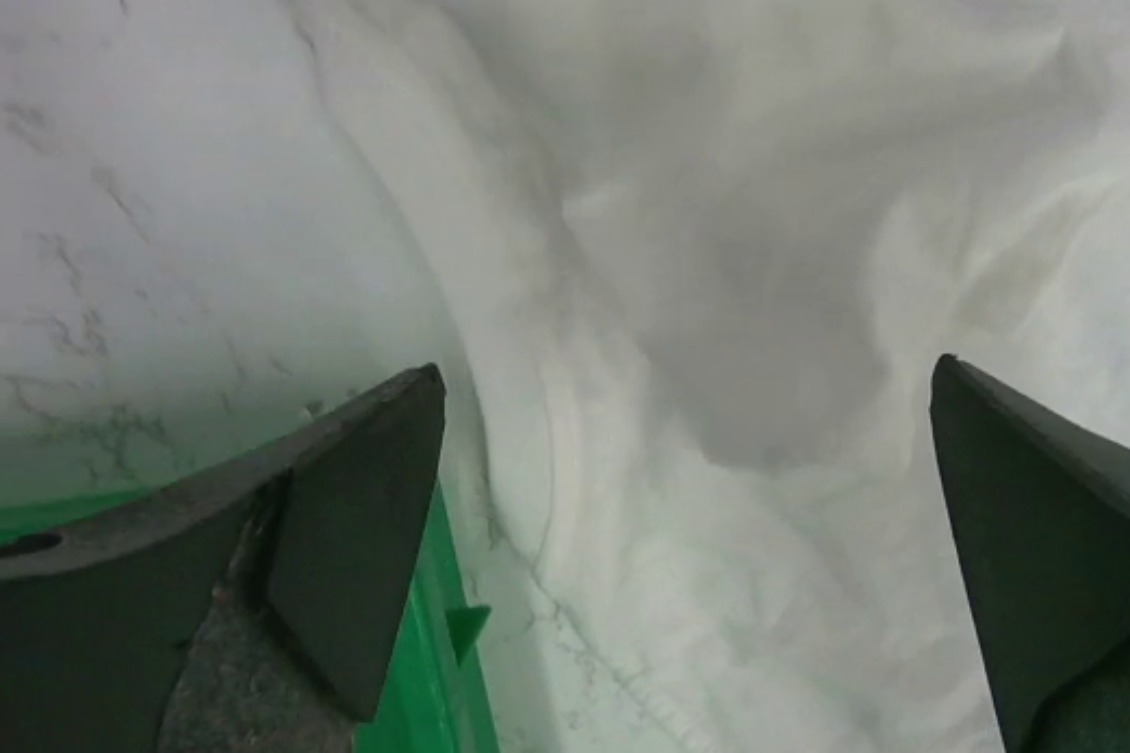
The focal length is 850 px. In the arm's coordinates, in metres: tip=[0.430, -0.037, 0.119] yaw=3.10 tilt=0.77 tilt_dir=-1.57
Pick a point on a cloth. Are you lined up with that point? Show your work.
Cloth: pixel (764, 85)
Going straight down, the gripper lands at: (704, 305)
Gap right in the image ≈ 0.016 m
Gap up in the image ≈ 0.062 m
Image right, in the arm's axes = (cos(yaw), sin(yaw)) = (cos(3.10), sin(3.10)) = (-0.999, 0.042)
Image up, in the arm's axes = (-sin(yaw), cos(yaw)) = (-0.042, -0.999)
Move = gap right × image right + gap up × image up = 0.016 × (-0.999, 0.042) + 0.062 × (-0.042, -0.999) = (-0.019, -0.061) m
New position = tip + move = (0.430, -0.037) + (-0.019, -0.061) = (0.411, -0.098) m
Length of the move = √((-0.019)² + (-0.061)²) = 0.064 m
Lined up (within 0.02 m)? 0.064 ≥ 0.02, so no
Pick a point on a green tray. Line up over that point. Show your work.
Green tray: pixel (428, 743)
Going straight down, the gripper lands at: (704, 305)
Gap right in the image ≈ -0.066 m
Gap up in the image ≈ -0.101 m
Image right, in the arm's axes = (cos(yaw), sin(yaw)) = (cos(3.10), sin(3.10)) = (-0.999, 0.042)
Image up, in the arm's axes = (-sin(yaw), cos(yaw)) = (-0.042, -0.999)
Move = gap right × image right + gap up × image up = -0.066 × (-0.999, 0.042) + (-0.101) × (-0.042, -0.999) = (0.070, 0.098) m
New position = tip + move = (0.430, -0.037) + (0.070, 0.098) = (0.500, 0.061) m
Length of the move = √(0.070² + 0.098²) = 0.120 m
Lined up before moving (within 0.02 m)? 0.120 ≥ 0.02, so no
